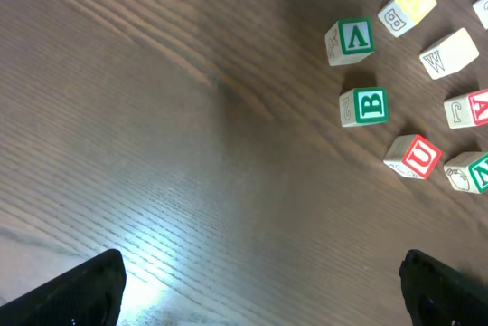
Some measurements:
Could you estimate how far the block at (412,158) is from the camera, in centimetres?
25.8 cm.
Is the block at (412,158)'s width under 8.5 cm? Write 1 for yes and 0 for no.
1
